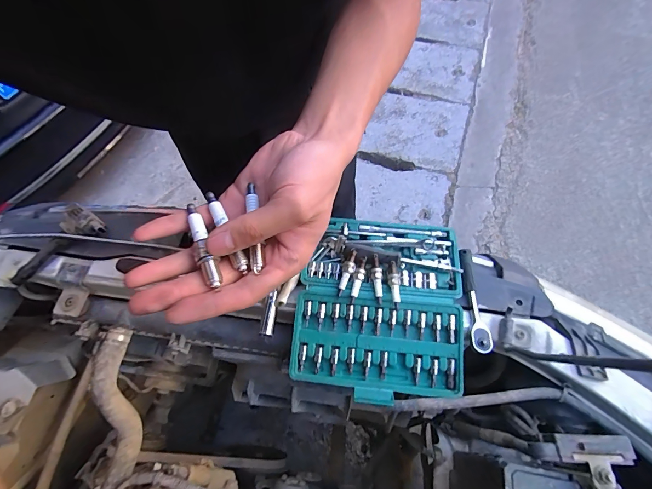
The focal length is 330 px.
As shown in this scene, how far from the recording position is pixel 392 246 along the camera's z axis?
0.530 meters

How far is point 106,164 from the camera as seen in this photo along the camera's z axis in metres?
2.204

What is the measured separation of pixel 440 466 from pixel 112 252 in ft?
2.123

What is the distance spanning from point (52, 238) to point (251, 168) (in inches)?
18.87

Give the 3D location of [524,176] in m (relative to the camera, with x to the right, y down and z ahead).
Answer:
(1.031, -0.352, 1.733)

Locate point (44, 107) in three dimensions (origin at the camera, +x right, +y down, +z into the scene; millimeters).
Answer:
(-1306, -634, 1557)

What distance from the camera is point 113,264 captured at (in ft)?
1.738

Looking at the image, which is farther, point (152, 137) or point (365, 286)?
point (152, 137)

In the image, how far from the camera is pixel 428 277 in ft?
1.615

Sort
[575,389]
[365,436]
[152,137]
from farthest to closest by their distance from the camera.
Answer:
[152,137] > [365,436] > [575,389]

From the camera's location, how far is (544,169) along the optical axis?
68.14 inches

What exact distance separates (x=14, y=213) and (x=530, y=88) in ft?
8.116

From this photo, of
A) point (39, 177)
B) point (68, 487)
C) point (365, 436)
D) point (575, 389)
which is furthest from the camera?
point (39, 177)

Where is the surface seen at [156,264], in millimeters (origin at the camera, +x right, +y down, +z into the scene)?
(-114, 13, 225)

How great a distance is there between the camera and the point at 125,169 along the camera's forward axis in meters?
2.148

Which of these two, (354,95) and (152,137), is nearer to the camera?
(354,95)

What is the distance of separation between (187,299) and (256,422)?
1.315 m

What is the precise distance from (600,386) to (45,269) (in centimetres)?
82.6

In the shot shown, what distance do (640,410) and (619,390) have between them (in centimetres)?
2.7

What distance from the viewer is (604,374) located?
428mm

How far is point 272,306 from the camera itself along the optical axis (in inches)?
18.87

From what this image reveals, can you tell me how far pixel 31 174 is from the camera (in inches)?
64.18

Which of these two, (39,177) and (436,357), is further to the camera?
(39,177)
